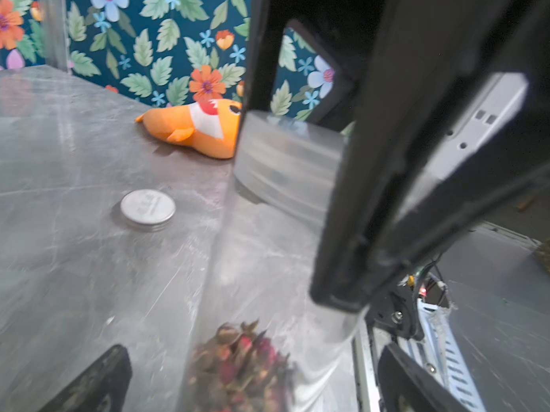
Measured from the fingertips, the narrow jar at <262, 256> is 0.044 m away.
